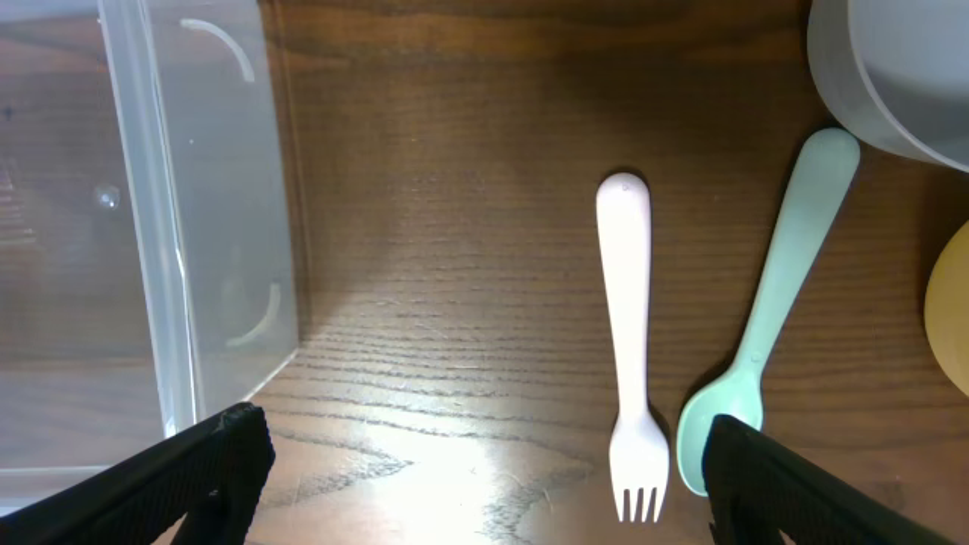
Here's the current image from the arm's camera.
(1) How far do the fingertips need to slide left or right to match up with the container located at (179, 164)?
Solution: 13.9 centimetres to the left, more or less.
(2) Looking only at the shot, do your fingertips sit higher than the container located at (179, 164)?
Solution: No.
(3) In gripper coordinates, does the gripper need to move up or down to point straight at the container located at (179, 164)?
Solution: It's up in the gripper's frame.
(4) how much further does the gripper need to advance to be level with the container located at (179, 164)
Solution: Approx. 15.1 centimetres.
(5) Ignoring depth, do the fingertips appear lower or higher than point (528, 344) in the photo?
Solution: In the photo, the fingertips appear lower than point (528, 344).
